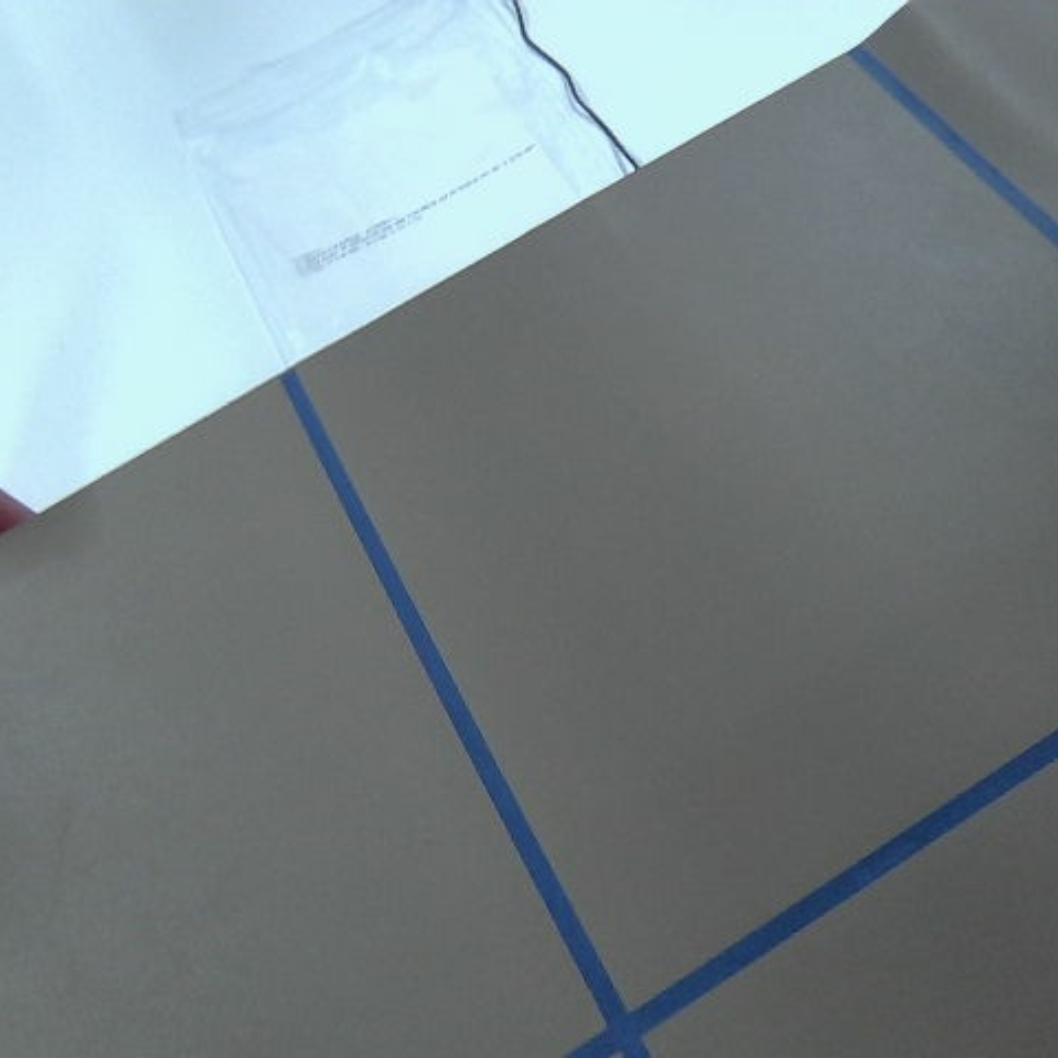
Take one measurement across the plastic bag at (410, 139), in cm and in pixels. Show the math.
Actual span ≈ 28.8 cm
Edges: (229, 243), (543, 64)
Span in pixels = sqrt((543 - 229)^2 + (243 - 64)^2) = 361 px
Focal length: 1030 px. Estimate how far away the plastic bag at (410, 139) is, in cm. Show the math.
Distance from the camera = focal length * actual span / span in pixels = 1030 * 28.8 / 361 = 82.2 cm
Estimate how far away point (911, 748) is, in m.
0.456
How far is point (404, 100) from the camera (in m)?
0.835
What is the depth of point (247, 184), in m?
0.824
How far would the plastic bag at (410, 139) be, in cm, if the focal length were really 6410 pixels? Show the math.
Distance from the camera = focal length * actual span / span in pixels = 6410 * 28.8 / 361 = 511.4 cm
